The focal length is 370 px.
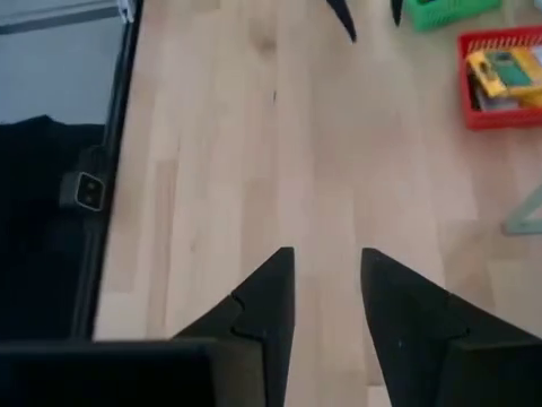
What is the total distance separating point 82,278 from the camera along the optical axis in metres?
0.497

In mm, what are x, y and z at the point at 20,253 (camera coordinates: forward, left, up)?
(557, 362, -73)

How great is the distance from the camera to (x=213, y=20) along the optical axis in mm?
587

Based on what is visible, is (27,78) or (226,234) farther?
(27,78)

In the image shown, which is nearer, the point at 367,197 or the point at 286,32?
the point at 367,197

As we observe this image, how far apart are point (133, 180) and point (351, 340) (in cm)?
35.8

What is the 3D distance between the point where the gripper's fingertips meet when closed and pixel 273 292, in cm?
3.8

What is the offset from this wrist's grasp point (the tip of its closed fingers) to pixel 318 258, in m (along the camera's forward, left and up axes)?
(0.321, -0.039, -0.046)

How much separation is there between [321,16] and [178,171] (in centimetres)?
31.1

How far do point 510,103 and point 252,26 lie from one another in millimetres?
380

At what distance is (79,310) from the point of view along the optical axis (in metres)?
0.485

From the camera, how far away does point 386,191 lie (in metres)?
0.435

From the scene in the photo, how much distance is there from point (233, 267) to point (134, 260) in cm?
13.4

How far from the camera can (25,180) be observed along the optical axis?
23.63 inches

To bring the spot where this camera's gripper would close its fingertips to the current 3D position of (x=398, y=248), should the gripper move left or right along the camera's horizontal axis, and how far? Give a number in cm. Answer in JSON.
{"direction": "right", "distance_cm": 12.7}

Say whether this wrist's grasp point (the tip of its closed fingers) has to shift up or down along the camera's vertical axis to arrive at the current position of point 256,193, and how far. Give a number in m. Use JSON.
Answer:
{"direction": "up", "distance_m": 0.030}

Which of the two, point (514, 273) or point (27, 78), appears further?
point (27, 78)

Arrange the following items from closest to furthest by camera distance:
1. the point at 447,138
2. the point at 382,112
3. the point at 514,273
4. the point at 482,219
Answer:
the point at 514,273 → the point at 482,219 → the point at 447,138 → the point at 382,112

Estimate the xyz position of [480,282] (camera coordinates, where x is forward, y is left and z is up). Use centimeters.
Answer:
(37.9, -22.6, -8.5)

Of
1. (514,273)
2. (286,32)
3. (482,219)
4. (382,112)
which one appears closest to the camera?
(514,273)

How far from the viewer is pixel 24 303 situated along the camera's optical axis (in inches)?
20.63

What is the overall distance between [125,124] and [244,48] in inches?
8.34

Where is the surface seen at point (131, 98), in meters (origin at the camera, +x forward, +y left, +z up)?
(0.575, 0.212, 0.160)

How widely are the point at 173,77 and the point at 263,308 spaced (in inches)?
22.16

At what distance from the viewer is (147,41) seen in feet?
1.988

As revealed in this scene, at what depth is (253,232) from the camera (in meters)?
0.458

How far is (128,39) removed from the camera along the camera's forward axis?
24.25 inches
